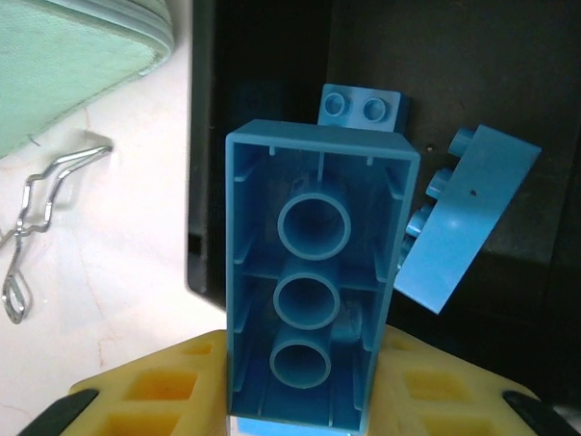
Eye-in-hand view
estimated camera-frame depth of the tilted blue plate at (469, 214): 12.2 centimetres
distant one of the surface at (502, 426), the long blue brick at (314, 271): the long blue brick at (314, 271)
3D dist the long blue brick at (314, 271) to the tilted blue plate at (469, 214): 7.1 centimetres
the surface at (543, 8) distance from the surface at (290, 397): 15.0 centimetres
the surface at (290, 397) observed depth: 8.8 centimetres
